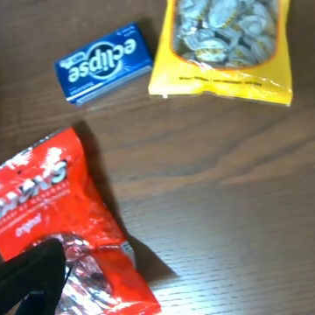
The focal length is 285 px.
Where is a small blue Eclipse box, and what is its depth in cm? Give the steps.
Pixel: (103, 61)
Edges: (61, 86), (146, 44)
Apparent span = sqrt((146 - 61)**2 + (86 - 44)**2) = 95 px
Physical span ~ 7.7 cm
Distance = focal length * physical span / apparent span = 285 * 7.7 / 95 = 23.1 cm
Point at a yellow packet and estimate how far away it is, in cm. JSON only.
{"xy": [223, 44], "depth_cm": 21.3}
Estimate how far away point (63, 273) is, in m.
0.095
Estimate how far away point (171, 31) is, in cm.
21.8
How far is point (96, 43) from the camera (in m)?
0.228
